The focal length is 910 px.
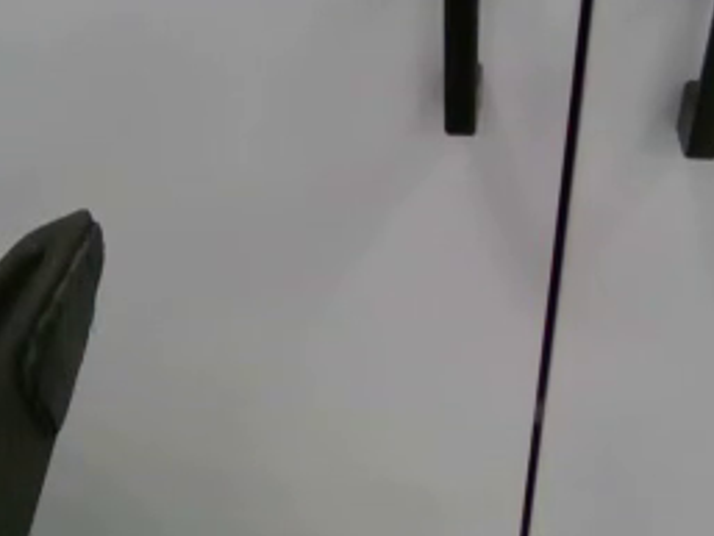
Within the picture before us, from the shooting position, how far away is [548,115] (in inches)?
12.85

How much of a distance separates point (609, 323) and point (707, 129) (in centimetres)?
11.4

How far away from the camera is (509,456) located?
45.4 centimetres

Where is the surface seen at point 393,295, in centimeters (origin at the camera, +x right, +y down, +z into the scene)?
(1.6, 1.2, 39.4)

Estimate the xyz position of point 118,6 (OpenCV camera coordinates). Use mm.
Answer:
(-84, -92, 320)

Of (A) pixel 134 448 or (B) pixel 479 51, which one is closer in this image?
(B) pixel 479 51

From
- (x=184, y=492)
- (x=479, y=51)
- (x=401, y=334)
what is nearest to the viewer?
(x=479, y=51)

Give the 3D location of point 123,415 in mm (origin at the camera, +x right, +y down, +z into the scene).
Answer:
(-120, 76, 472)

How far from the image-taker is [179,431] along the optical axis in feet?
1.564

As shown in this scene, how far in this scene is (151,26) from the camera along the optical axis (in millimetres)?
324

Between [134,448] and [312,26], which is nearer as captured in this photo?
[312,26]

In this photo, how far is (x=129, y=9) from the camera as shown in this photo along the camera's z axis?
321 millimetres

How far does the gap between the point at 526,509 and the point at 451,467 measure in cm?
5.3

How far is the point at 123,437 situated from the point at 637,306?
27.4 centimetres

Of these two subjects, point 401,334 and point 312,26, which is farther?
point 401,334

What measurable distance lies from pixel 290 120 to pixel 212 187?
0.048m

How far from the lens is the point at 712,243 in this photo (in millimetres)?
354

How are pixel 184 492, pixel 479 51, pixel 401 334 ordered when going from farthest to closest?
pixel 184 492 → pixel 401 334 → pixel 479 51

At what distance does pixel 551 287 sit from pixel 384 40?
13.2 cm

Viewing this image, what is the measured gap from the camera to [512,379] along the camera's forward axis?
0.418 metres

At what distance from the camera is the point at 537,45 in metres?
0.309

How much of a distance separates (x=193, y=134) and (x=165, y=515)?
0.268 meters

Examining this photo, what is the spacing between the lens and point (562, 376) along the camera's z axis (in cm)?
41.3
